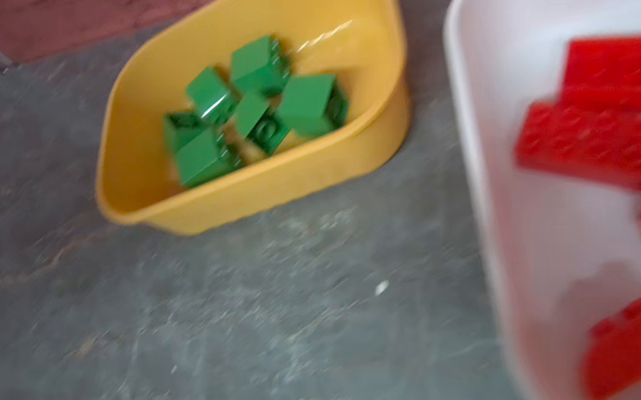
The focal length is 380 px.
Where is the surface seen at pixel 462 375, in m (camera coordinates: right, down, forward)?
(0.078, 0.091, 0.197)

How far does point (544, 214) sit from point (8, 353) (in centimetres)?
48.5

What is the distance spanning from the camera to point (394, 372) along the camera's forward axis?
21.4cm

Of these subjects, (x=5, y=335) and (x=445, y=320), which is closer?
(x=445, y=320)

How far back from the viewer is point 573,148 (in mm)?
192

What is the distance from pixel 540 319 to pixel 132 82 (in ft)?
1.17

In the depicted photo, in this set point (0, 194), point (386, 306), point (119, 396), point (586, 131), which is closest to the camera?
point (586, 131)

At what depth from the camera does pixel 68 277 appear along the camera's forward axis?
38.5 centimetres

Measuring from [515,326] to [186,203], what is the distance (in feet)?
0.66

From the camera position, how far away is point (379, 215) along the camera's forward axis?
25.8 cm

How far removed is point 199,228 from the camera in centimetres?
30.8

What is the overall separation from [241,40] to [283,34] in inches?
1.44

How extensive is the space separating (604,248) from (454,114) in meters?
0.12

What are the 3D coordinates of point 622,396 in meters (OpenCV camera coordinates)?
(0.138, 0.085, 0.159)

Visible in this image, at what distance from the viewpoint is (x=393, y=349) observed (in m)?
0.22

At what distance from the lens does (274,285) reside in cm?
27.4

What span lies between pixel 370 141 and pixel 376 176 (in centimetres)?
4.4

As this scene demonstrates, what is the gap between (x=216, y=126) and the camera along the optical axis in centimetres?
35.8

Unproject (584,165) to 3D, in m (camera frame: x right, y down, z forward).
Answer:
(0.137, -0.016, 0.189)

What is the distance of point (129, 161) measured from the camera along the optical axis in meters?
0.33

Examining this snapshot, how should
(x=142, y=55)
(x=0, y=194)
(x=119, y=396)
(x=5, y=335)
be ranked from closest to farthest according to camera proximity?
(x=119, y=396) < (x=142, y=55) < (x=5, y=335) < (x=0, y=194)

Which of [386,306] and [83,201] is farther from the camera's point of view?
[83,201]

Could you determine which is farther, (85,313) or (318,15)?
(85,313)
